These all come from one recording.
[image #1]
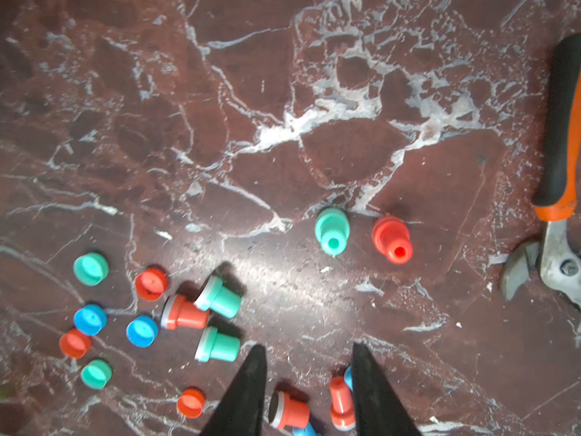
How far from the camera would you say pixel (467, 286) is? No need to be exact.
Around 0.21 metres.
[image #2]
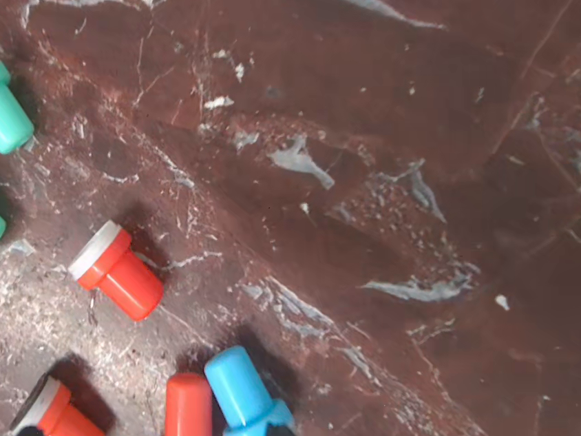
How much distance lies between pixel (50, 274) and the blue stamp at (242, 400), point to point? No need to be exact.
Around 0.09 metres.
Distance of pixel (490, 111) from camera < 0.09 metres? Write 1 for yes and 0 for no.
0
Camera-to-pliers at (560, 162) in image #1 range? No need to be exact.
Around 0.16 metres.
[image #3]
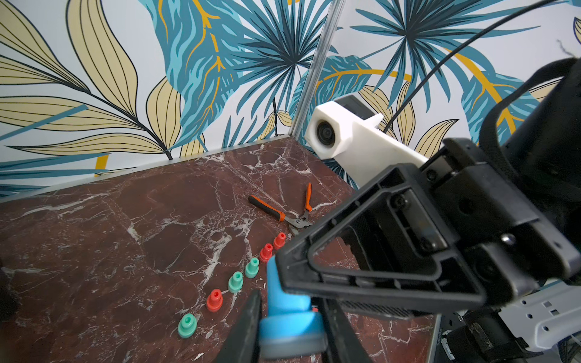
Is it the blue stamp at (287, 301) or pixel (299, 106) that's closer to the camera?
The blue stamp at (287, 301).
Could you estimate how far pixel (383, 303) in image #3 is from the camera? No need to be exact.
Around 0.08 metres.
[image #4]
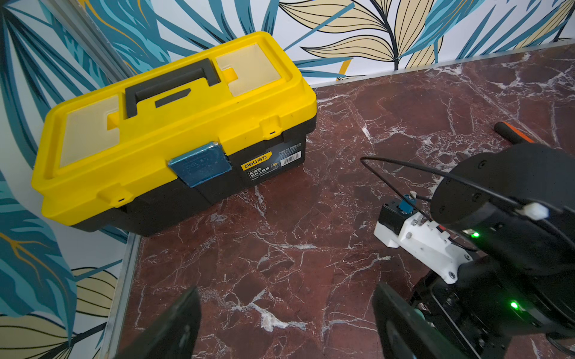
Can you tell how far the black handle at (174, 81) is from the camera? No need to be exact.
Around 0.29 metres.
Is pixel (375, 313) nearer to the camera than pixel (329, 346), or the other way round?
Pixel (375, 313).
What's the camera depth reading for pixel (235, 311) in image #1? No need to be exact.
Around 0.23 metres.
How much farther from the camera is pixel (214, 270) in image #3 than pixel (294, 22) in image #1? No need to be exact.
0.22 metres.
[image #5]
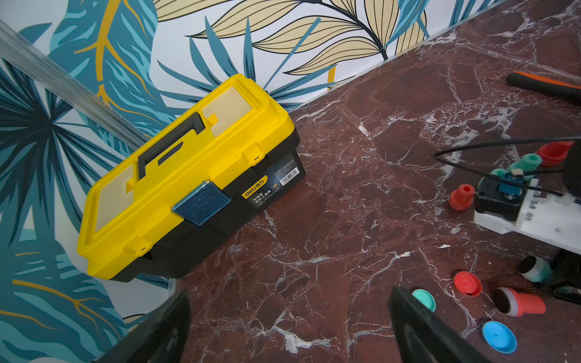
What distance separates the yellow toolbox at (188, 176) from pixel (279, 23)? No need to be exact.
Around 0.37 metres.
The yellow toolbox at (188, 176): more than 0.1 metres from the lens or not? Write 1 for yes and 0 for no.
1
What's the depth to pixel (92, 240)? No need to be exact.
Around 0.28 metres.
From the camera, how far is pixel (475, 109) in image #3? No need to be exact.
Around 0.54 metres.
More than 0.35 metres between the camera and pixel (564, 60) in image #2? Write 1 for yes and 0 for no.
0
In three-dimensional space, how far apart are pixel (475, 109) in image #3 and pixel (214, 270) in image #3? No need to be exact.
Around 0.74 metres.
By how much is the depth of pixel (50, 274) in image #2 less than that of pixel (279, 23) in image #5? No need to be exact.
0.25 metres.
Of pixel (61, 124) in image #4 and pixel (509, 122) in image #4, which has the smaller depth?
Pixel (61, 124) in image #4.
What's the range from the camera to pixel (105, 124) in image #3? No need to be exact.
Around 0.44 metres.
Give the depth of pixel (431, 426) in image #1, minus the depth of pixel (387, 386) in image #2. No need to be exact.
0.05 metres.
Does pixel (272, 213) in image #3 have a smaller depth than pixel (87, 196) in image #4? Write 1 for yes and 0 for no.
0
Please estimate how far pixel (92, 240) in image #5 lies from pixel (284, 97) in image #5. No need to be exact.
Around 0.47 metres.
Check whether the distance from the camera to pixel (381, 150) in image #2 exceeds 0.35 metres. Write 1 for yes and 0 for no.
0
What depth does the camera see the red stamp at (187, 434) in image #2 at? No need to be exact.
Around 0.18 metres.
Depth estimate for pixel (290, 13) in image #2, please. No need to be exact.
Around 0.18 metres.
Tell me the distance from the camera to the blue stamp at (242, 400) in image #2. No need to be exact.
Around 0.18 metres.
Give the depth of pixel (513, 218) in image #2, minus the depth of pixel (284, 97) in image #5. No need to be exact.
-0.35 metres.
